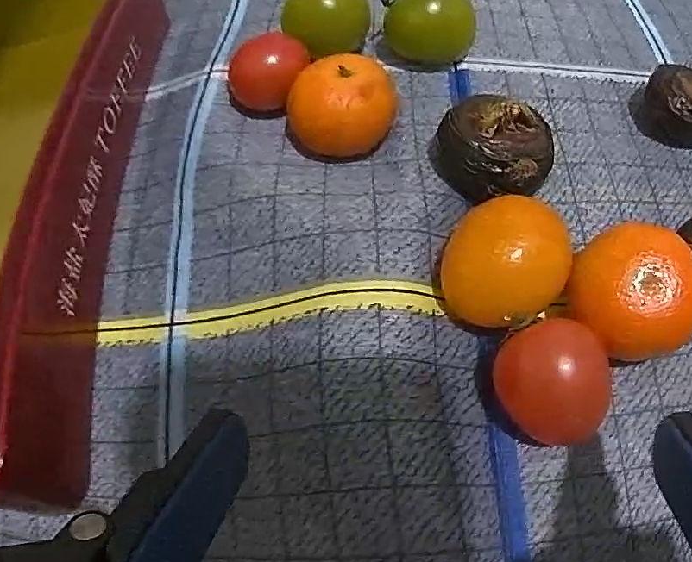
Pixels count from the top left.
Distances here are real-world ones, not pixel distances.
Tell me the distance between the point at (613,296) and the point at (684,21).
Answer:
Roughly 0.200 m.
From the camera's point of view, is the point at (356,490) or the point at (508,178) farther away?
Answer:
The point at (508,178).
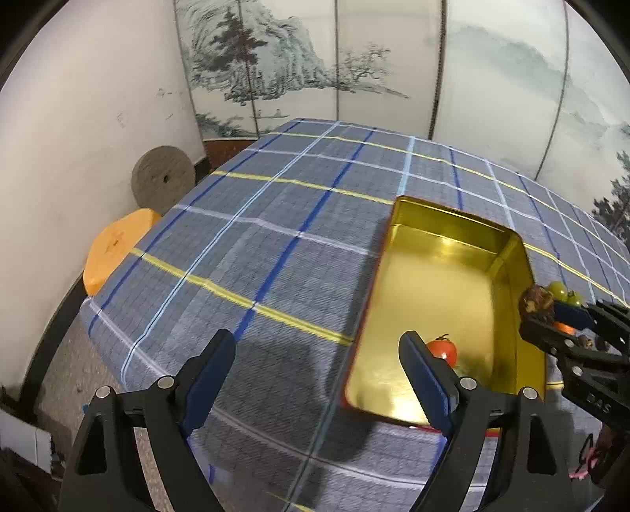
Tell me the distance between the point at (216,153) and the point at (449,343).
Answer:
Roughly 1.783 m.
From the camera's point of view, is the point at (216,153) or the point at (472,241) farther away?
Answer:
The point at (216,153).
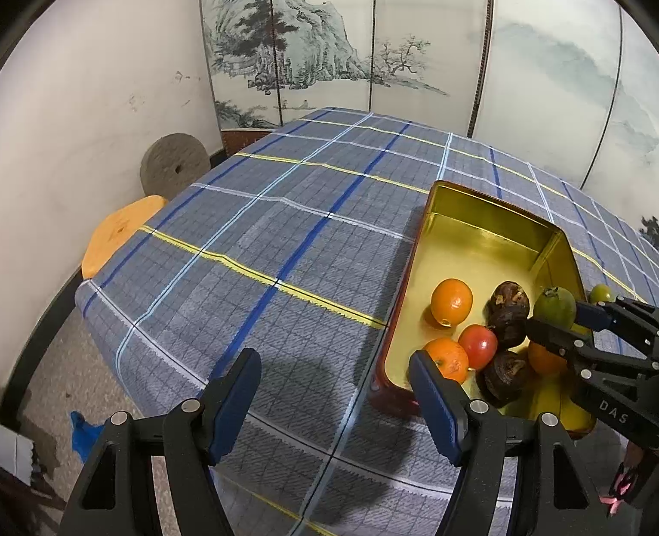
Tell me the distance between the point at (357,103) and the point at (239,403).
Answer:
Roughly 1.267 m.
From the camera's point of view, is the point at (540,249) or the point at (161,311) farther away?
Answer:
The point at (540,249).
